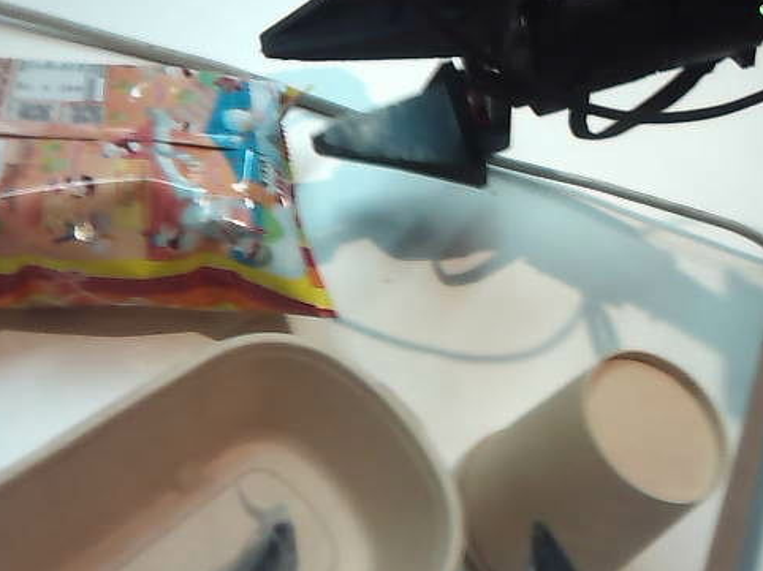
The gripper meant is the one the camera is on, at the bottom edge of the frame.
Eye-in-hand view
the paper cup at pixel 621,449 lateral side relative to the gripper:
right
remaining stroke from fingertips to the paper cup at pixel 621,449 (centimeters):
10
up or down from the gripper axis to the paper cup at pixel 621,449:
down
